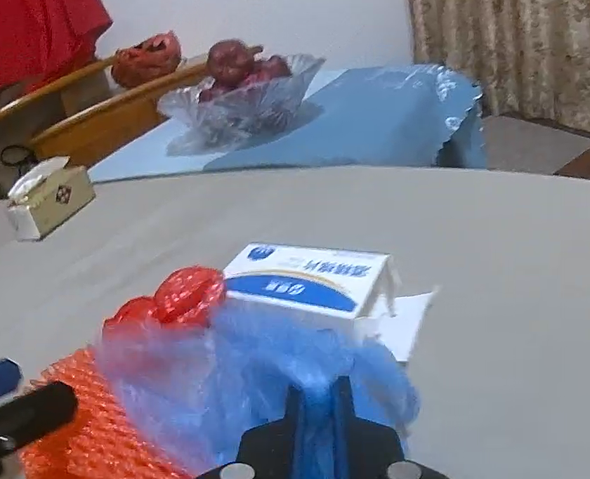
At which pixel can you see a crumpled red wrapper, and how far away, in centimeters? x=177, y=296, 25 cm
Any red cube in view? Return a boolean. false
